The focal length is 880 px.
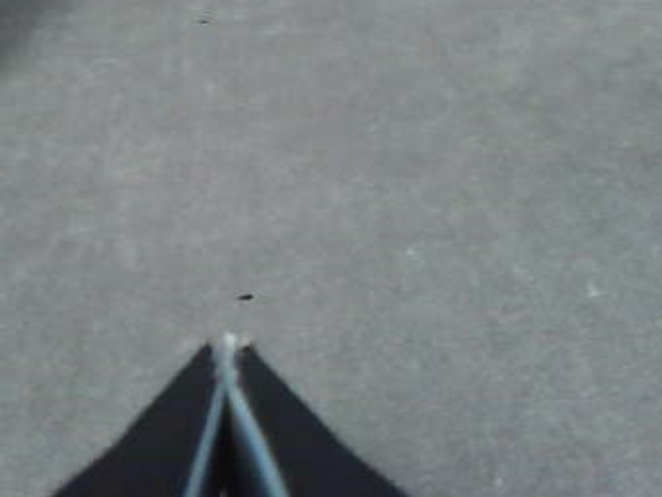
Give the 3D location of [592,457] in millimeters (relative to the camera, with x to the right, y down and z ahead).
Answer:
(75, 60, 270)

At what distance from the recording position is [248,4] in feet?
1.709

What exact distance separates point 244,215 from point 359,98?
112 millimetres

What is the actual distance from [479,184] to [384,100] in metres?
0.079

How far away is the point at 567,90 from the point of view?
1.456 ft

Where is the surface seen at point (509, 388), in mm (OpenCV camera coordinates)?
(55, 44, 289)

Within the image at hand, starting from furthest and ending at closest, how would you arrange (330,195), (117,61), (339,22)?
1. (339,22)
2. (117,61)
3. (330,195)

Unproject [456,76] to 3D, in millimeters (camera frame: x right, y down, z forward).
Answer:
(64, -88, 453)

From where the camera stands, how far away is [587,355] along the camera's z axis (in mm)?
302

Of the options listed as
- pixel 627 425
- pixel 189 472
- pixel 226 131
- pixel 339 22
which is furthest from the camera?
pixel 339 22

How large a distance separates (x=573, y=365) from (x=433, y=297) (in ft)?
0.168

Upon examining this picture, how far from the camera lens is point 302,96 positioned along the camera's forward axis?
433 millimetres

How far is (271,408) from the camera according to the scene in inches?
4.19

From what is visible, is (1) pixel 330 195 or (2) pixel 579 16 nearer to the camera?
(1) pixel 330 195

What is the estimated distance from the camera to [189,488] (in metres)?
0.088

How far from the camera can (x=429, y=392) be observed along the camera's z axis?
0.285m

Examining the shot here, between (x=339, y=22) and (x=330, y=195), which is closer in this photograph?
(x=330, y=195)

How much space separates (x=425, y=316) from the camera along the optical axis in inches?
12.32

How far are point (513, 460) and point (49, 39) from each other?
0.346 metres

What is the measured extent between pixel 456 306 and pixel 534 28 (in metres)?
0.245

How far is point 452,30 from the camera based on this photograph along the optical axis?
0.498m

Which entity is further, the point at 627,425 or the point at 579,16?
the point at 579,16

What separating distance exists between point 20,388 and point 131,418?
3.9 centimetres
